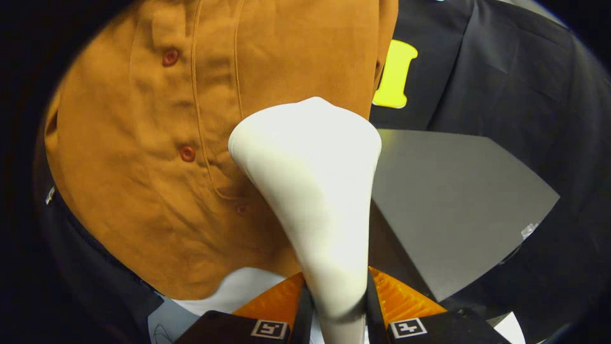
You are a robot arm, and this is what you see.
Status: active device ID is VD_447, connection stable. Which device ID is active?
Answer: VD_447
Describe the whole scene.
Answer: A white object with a wide, rounded end is held between the orange fingers of a gripper. Behind it are an orange-brown garment with reddish buttons on the left and a flat grey panel on the right. Dark fabric and a bright yellow item are also visible.
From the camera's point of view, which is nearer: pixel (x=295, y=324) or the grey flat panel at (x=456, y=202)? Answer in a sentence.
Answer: It's pixel (x=295, y=324).
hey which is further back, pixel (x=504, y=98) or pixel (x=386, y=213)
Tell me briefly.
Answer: Looks like pixel (x=504, y=98).
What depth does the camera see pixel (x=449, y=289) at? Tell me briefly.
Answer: Roughly 11.7cm.
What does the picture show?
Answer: A gripper with orange fingers holds a smooth white object with a flared end above a buttoned orange-brown garment.
